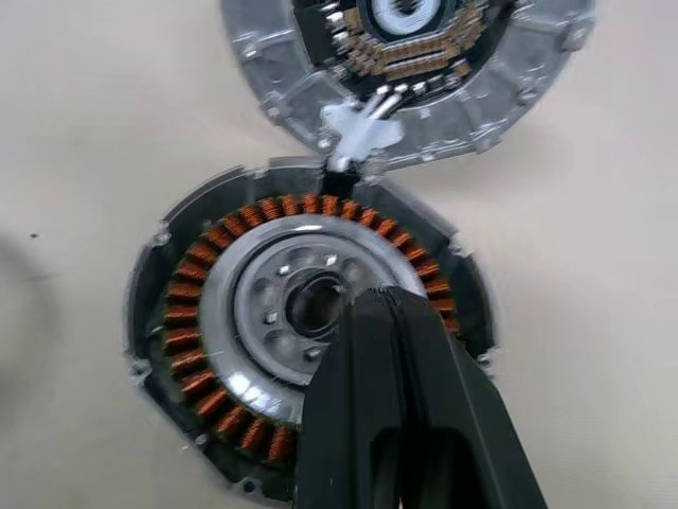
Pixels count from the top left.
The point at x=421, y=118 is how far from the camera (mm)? 122 mm.
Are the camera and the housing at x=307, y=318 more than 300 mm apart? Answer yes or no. No.
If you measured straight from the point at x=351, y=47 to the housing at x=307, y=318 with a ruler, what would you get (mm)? 74 mm.
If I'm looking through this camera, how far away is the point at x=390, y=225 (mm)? 126 mm.
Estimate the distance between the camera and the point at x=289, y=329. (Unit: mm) 104 mm.
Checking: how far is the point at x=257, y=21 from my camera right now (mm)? 106 mm.
